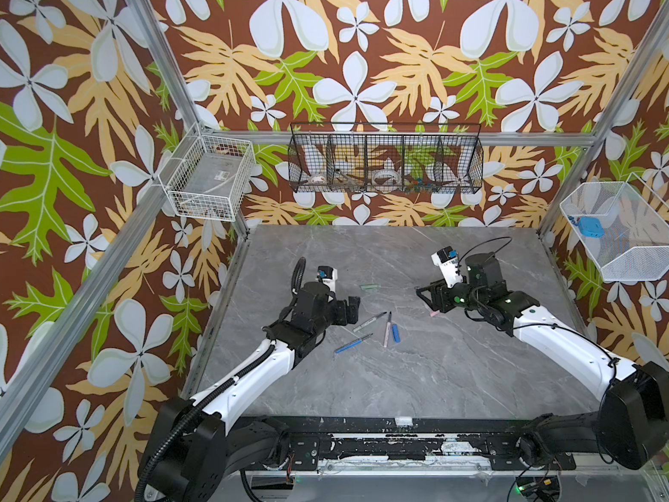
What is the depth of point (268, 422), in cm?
66.4
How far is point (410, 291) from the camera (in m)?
1.06
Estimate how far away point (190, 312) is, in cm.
92.1
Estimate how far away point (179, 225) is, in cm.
86.9
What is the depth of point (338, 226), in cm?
124.9
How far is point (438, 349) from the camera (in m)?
0.93
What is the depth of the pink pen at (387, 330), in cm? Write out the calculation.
Real size ≈ 10.3 cm
Endpoints: (387, 314), (387, 347)
Size in the image = 347 - 314 = 33 px
Focal length ≈ 310 px
Distance = focal length * real size / size in the image = 310 * 10.3 / 33 = 96.8 cm
